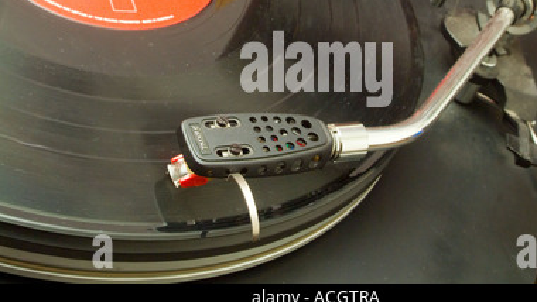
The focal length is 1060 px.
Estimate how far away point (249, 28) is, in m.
0.593
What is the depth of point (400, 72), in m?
0.600
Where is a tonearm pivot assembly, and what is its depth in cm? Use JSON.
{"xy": [355, 140], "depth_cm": 50.4}
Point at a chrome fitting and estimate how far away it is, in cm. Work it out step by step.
Pixel: (348, 143)
Edge pixels: (344, 124), (352, 161)
Size in pixels = √((352 - 344)² + (161 - 124)²) = 38 px
True size ≈ 1.8 cm
Depth = focal length · true size / size in pixels = 1060 · 1.8 / 38 = 50.2 cm
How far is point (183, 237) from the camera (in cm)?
48.0
